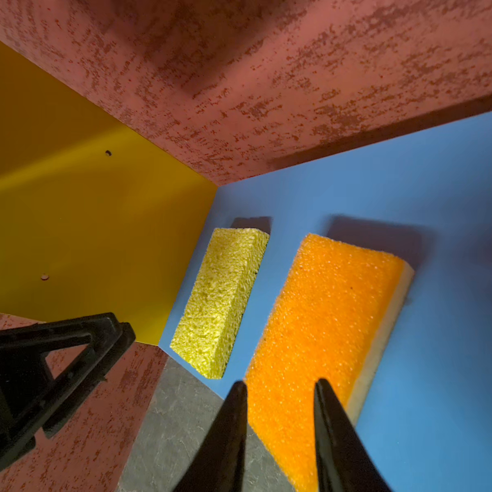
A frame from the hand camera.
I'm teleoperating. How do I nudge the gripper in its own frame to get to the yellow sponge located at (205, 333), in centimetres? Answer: 6.2 centimetres left, 8.6 centimetres down, 11.7 centimetres forward
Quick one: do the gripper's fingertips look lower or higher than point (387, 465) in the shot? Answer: higher
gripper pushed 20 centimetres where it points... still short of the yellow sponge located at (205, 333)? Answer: nope
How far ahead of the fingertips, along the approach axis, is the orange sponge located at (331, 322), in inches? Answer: 2.1 inches
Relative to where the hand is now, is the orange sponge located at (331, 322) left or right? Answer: right
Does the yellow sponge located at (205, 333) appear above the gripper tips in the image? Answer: yep
